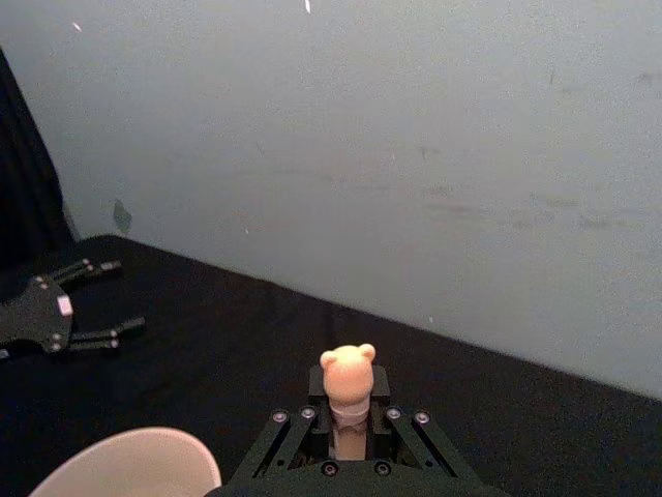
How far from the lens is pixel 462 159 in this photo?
1.303 feet

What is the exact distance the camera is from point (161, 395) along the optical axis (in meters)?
0.432

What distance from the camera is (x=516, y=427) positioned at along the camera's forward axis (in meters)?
0.366

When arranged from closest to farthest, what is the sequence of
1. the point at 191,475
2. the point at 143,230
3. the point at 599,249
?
the point at 191,475
the point at 599,249
the point at 143,230

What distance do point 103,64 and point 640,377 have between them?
80.5cm

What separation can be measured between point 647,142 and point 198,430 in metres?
0.459

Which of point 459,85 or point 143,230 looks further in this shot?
point 143,230

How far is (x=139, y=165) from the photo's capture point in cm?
68.8

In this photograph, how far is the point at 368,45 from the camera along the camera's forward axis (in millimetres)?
400

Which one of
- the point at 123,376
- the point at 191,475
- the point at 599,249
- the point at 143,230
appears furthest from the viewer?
the point at 143,230

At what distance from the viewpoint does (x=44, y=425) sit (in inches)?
15.91

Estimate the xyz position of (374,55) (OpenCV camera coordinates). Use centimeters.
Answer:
(4.6, -19.1, 40.1)

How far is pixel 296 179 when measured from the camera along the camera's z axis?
519 millimetres

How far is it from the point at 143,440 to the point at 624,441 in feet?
1.297

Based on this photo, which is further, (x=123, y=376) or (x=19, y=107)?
(x=19, y=107)

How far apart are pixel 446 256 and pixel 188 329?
13.28 inches

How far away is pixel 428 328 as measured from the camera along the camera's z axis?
1.655ft

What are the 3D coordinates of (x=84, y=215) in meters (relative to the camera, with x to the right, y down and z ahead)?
(-0.531, -0.072, 0.880)

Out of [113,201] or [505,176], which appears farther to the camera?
[113,201]

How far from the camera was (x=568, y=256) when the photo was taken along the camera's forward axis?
1.248ft

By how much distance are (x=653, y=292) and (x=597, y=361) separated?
0.305 ft

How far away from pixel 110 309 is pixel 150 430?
0.341m

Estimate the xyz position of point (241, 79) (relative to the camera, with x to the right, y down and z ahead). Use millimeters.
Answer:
(-107, -209, 499)
